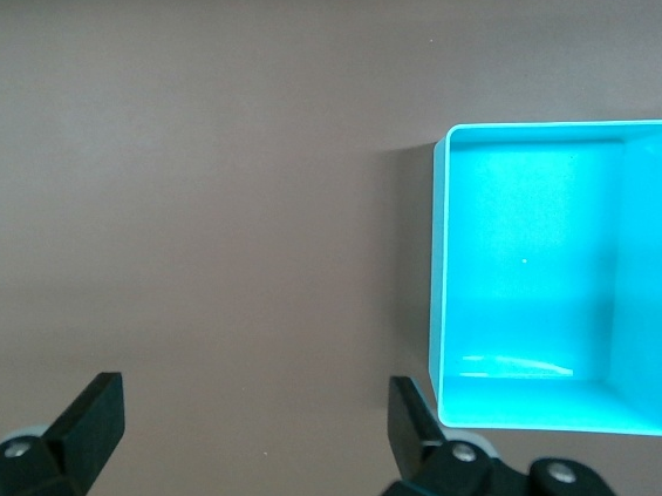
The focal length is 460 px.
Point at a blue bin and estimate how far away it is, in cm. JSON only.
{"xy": [546, 298], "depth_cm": 55.8}
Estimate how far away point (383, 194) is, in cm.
56.7
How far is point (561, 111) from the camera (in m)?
0.538
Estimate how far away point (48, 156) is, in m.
0.604
